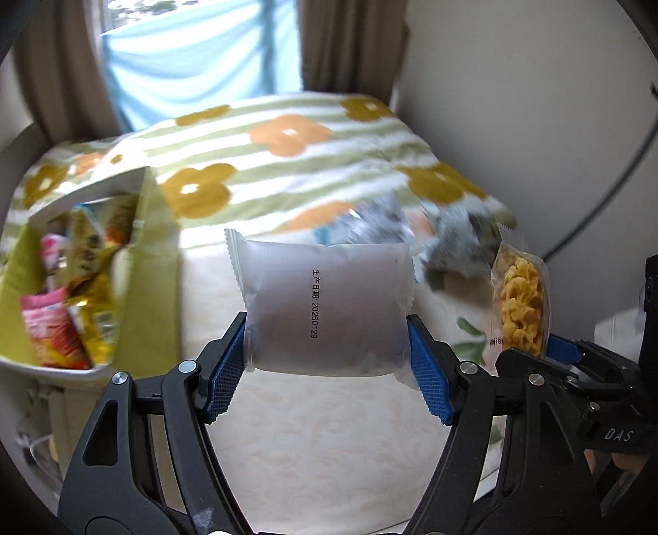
I want the one farther from the camera, the surface at (473,194) or the surface at (286,317).

surface at (473,194)

Distance of the surface at (165,259) relative to the surface at (256,205)? (Unit: inches) Just the number.

15.9

Which has the larger distance to the camera, the surface at (256,205) or the surface at (391,147)?

surface at (391,147)

Is the surface at (165,259) at less than 5 inches from the camera? Return a boolean.

False

How do the surface at (322,165) and the surface at (231,301) compare, which is closer to the camera?

surface at (231,301)

